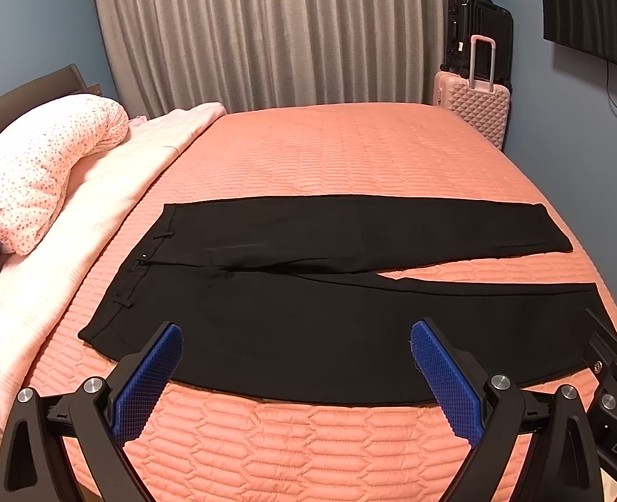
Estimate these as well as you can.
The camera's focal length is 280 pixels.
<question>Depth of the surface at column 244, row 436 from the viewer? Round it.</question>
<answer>~27 cm.</answer>
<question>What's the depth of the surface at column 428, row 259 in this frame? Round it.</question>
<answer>~46 cm.</answer>
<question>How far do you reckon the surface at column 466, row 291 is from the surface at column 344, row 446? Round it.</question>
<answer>~29 cm.</answer>
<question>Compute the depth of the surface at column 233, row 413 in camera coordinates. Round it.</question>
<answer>~29 cm.</answer>
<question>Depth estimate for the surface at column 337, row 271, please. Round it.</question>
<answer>~46 cm.</answer>
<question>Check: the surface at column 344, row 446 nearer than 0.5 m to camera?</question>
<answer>Yes.</answer>
